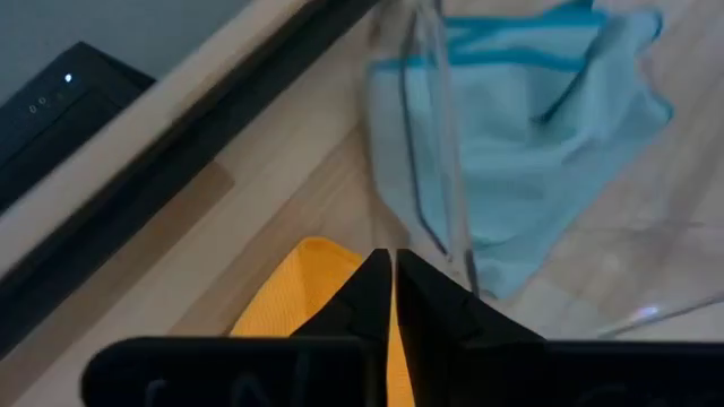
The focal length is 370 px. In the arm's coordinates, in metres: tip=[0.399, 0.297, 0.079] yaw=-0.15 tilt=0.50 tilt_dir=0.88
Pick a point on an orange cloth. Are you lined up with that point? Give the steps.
Orange cloth: at (315, 270)
Going straight down, the gripper lands at: (340, 255)
Offset right in the image ≈ -0.013 m
Offset up in the image ≈ -0.007 m
Image right, in the arm's axes = (cos(yaw), sin(yaw)) = (cos(-0.15), sin(-0.15)) = (0.989, -0.149)
Image up, in the arm's axes = (-sin(yaw), cos(yaw)) = (0.149, 0.989)
Move = offset right × image right + offset up × image up = -0.013 × (0.989, -0.149) + (-0.007) × (0.149, 0.989) = (-0.014, -0.005) m
Goal = tip + move = (0.399, 0.297) + (-0.014, -0.005) = (0.385, 0.292) m
Distance to move = √((-0.014)² + (-0.005)²) = 0.015 m
Lined up (within 0.02 m)? 0.015 < 0.02, so yes
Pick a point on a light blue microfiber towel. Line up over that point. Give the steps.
Light blue microfiber towel: at (561, 113)
Going straight down, the gripper lands at: (340, 255)
Offset right in the image ≈ 0.131 m
Offset up in the image ≈ 0.083 m
Image right, in the arm's axes = (cos(yaw), sin(yaw)) = (cos(-0.15), sin(-0.15)) = (0.989, -0.149)
Image up, in the arm's axes = (-sin(yaw), cos(yaw)) = (0.149, 0.989)
Move = offset right × image right + offset up × image up = 0.131 × (0.989, -0.149) + 0.083 × (0.149, 0.989) = (0.142, 0.063) m
Goal = tip + move = (0.399, 0.297) + (0.142, 0.063) = (0.541, 0.360) m
Distance to move = √(0.142² + 0.063²) = 0.155 m
Lined up before the move (within 0.02 m)? 0.155 ≥ 0.02, so no
